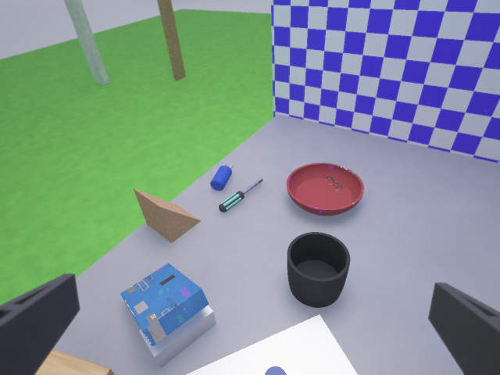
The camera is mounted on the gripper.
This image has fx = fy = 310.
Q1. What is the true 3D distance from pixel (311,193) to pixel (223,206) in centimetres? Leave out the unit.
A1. 13.0

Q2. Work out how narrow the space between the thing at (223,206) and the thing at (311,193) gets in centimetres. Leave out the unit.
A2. 4.4

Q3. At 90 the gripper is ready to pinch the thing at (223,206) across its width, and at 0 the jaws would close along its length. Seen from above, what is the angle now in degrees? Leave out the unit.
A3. 48

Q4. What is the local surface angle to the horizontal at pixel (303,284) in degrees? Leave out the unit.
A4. 89

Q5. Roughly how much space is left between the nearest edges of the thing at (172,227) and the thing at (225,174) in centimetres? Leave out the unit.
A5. 5.5

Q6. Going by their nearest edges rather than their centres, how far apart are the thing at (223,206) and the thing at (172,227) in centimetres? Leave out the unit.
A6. 2.9

